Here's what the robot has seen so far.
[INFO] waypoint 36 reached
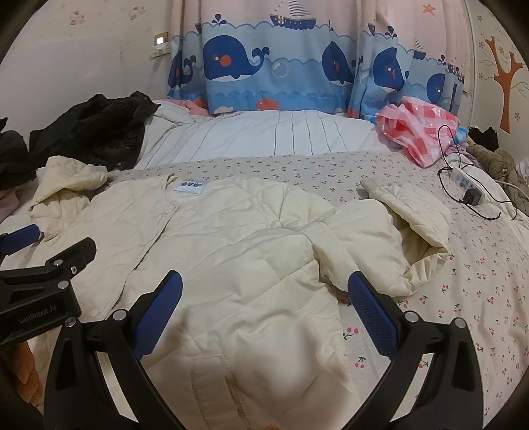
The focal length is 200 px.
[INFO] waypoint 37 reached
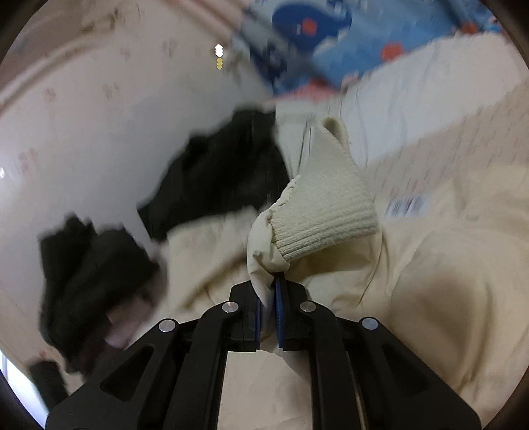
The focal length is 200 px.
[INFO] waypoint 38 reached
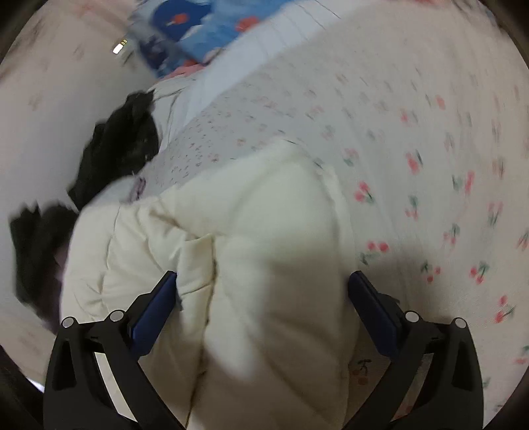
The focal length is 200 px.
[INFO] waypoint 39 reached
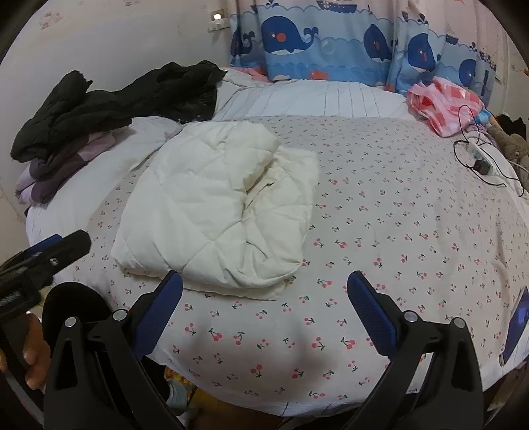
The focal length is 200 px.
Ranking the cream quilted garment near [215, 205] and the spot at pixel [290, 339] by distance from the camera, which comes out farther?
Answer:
My answer is the cream quilted garment near [215, 205].
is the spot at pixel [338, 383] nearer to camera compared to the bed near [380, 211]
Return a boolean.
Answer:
True
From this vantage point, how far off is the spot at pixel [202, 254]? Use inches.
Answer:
The camera is 8.5 in from the spot at pixel [202, 254].
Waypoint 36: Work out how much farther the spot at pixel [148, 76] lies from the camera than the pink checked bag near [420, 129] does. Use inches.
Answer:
I'd say 13.0 in.
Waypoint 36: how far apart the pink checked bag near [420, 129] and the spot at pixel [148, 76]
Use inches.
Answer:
Approximately 53.4 in.
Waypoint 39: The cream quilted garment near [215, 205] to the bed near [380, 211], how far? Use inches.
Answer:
Looks like 11.8 in.
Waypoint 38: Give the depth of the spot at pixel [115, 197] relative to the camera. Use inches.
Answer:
21.6 in, roughly.
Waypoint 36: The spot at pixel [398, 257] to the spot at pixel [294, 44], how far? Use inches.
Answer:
Somewhere around 37.1 in.
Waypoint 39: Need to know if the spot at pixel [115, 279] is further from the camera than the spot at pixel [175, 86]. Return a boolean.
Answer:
False
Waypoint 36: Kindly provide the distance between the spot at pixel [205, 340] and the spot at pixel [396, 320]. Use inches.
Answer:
Estimated: 5.8 in.
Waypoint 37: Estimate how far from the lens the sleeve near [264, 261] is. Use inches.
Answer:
3.7 in from the camera.
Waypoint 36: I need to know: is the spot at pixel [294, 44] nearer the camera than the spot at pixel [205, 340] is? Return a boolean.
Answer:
False
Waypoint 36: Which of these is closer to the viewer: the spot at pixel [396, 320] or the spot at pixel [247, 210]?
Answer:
The spot at pixel [396, 320].
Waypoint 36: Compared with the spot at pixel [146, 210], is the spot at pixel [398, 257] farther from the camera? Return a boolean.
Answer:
False
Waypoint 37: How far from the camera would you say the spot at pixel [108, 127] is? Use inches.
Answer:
I'd say 25.8 in.
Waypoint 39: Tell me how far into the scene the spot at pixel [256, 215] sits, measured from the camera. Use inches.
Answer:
10.8 in from the camera.
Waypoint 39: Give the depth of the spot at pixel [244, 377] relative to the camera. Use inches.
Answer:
The depth is 7.2 in.
